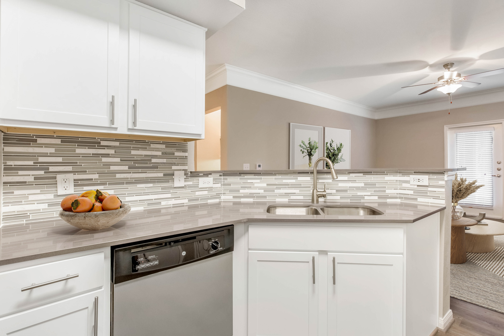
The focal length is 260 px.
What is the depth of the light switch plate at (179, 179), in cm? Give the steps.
Edge pixels: (179, 170), (179, 187)
True span ≈ 11.8 cm
Span in pixels = 187 - 170 = 17 px
Depth = focal length * true span / span in pixels = 260 * 11.8 / 17 = 180.5 cm
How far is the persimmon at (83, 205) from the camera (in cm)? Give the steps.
Edge pixels: (71, 204), (92, 204)
True span ≈ 9.3 cm
Span in pixels = 92 - 71 = 21 px
Depth = focal length * true span / span in pixels = 260 * 9.3 / 21 = 115.1 cm
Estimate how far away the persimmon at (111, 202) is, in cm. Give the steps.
Edge pixels: (102, 202), (121, 202)
True span ≈ 8.7 cm
Span in pixels = 121 - 102 = 19 px
Depth = focal length * true span / span in pixels = 260 * 8.7 / 19 = 119.1 cm
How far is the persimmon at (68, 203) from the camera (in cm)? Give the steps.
Edge pixels: (73, 194), (66, 211)
True span ≈ 8.1 cm
Span in pixels = sqrt((73 - 66)^2 + (211 - 194)^2) = 18 px
Depth = focal length * true span / span in pixels = 260 * 8.1 / 18 = 117.0 cm
